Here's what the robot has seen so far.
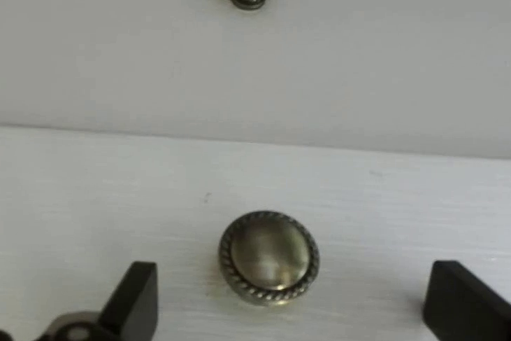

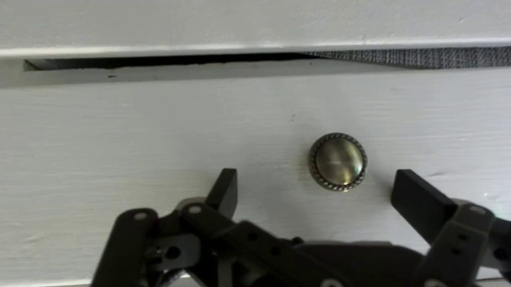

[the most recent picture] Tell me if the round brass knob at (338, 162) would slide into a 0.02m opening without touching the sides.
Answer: No
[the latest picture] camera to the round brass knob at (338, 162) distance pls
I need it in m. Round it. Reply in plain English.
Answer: 0.15m, roughly.
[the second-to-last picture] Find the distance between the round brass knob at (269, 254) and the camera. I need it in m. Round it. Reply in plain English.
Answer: 0.17m or so.
